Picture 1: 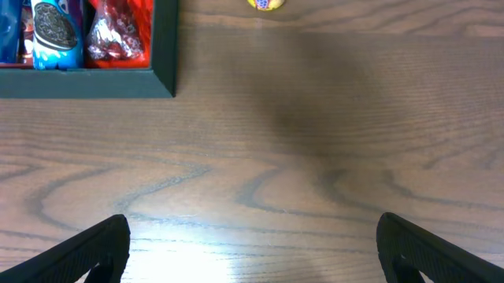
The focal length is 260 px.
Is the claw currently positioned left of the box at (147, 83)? No.
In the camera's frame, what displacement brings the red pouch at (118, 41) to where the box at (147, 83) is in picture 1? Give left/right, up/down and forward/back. 1.5 inches to the right, then 1.9 inches down, then 0.6 inches back.
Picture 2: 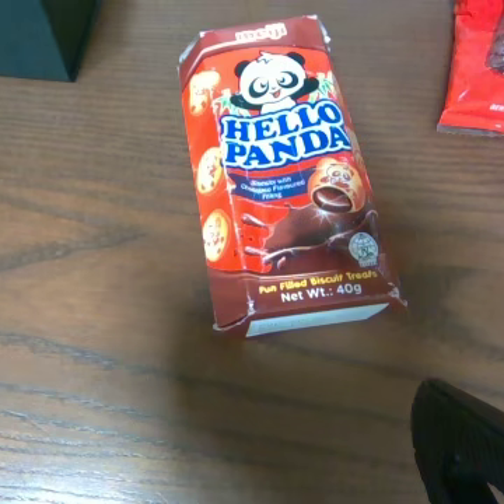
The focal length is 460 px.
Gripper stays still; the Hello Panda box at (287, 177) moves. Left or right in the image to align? Left.
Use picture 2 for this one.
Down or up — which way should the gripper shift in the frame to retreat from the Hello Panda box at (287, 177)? Down.
